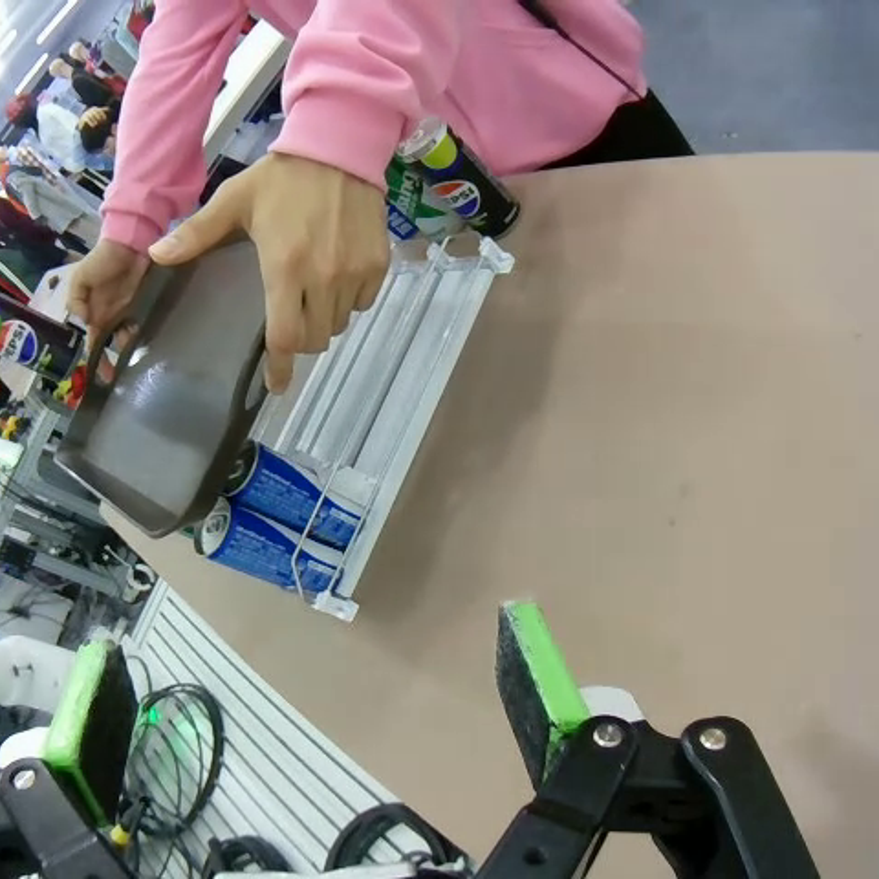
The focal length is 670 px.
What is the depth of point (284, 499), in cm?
54.6
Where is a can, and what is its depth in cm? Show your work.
Position in the image: (273, 486)
Edges: (282, 523), (308, 470)
Size in the image = √((308 - 282)² + (523 - 470)²) = 59 px
Real size ≈ 4.9 cm
Distance = focal length × real size / size in the image = 670 × 4.9 / 59 = 55.6 cm
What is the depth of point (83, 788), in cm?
9.5
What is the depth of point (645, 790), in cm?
8.9
